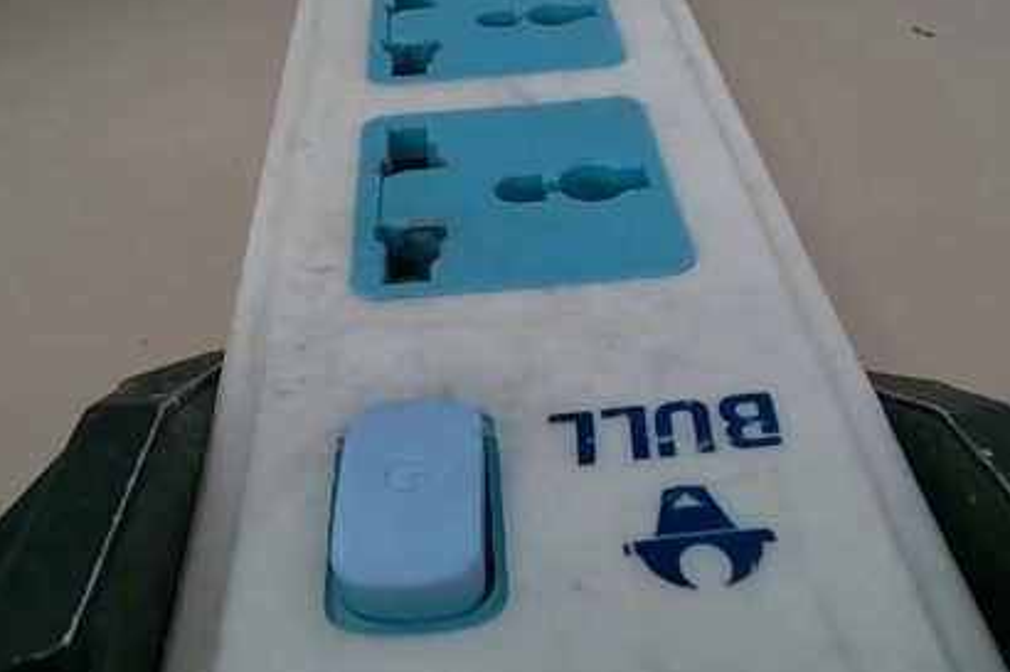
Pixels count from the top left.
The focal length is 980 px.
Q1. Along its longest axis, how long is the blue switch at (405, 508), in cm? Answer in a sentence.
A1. Along its longest axis, the blue switch at (405, 508) measures 1.6 centimetres.

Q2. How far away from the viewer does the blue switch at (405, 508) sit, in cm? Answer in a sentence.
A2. The blue switch at (405, 508) is at a depth of 6.8 centimetres.

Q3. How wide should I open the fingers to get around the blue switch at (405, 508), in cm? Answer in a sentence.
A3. The estimated width of the blue switch at (405, 508) is 1.1 centimetres.

